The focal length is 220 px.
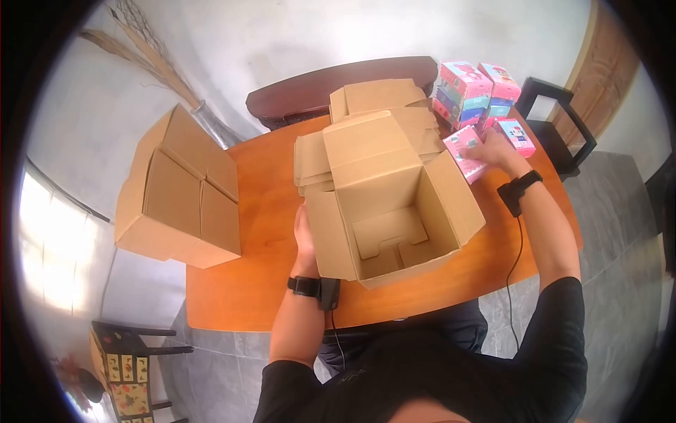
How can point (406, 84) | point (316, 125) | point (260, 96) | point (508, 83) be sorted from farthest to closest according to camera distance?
point (260, 96) → point (316, 125) → point (406, 84) → point (508, 83)

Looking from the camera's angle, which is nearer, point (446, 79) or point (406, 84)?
point (446, 79)

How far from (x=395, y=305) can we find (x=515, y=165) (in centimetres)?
35.3

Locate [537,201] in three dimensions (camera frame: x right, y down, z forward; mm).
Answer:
(294, -33, 246)

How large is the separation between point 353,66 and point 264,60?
14.50 inches

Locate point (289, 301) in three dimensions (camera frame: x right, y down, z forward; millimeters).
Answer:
(-113, 145, 366)

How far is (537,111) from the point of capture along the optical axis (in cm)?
84.3

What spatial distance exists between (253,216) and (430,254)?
43.9 centimetres

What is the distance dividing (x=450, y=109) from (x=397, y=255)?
385 millimetres

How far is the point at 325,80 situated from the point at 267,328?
2.840 feet

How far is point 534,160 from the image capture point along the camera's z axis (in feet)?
1.39

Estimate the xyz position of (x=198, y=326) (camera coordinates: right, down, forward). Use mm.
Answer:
(-456, 308, 465)

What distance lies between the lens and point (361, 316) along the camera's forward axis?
0.41 meters

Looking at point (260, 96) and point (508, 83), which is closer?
point (508, 83)

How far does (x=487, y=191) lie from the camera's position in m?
0.42

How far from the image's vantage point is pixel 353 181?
345 mm

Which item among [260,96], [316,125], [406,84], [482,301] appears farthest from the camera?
[482,301]

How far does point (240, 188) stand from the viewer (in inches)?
22.44

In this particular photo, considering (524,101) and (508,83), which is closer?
(508,83)

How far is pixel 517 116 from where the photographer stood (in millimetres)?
530

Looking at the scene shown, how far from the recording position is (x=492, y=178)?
42.1 centimetres

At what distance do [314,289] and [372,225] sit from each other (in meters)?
0.19

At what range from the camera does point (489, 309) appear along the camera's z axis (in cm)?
101.5
